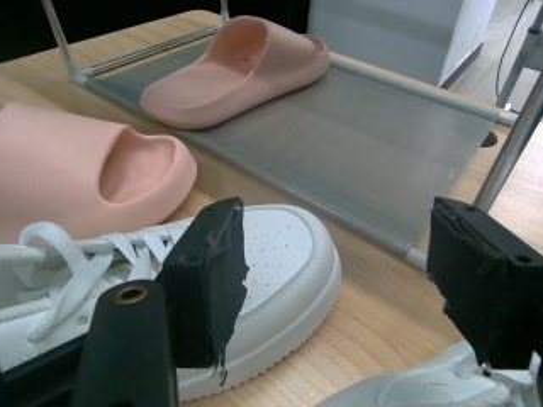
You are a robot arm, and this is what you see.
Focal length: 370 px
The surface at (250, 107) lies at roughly 419 millimetres from the camera.
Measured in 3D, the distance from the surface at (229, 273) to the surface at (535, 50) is 1740 millimetres.
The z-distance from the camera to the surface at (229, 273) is 86 millimetres.
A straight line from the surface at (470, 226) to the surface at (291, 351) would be 163 millimetres long.
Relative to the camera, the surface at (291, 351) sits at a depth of 218 millimetres.
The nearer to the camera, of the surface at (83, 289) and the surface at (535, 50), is the surface at (83, 289).
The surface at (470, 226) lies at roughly 81 millimetres from the camera.
